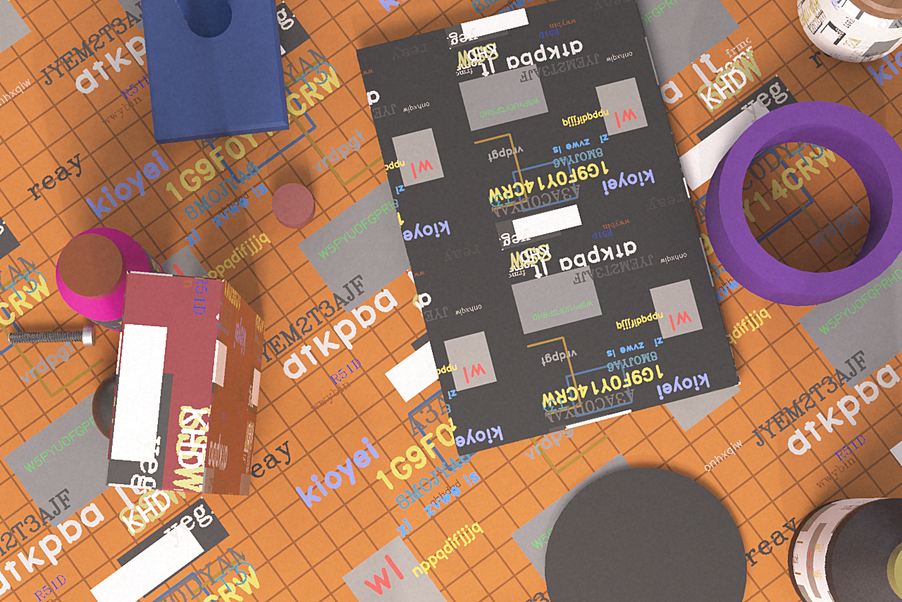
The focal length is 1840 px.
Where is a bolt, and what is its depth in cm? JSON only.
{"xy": [57, 336], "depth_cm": 95.5}
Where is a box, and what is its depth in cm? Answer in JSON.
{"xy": [185, 386], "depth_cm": 77.0}
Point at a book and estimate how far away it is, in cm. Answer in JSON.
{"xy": [546, 220], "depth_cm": 96.1}
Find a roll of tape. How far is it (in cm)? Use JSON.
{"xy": [839, 139], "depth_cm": 95.1}
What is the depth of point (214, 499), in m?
0.955
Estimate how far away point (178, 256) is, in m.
0.968
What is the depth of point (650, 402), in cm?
95.1
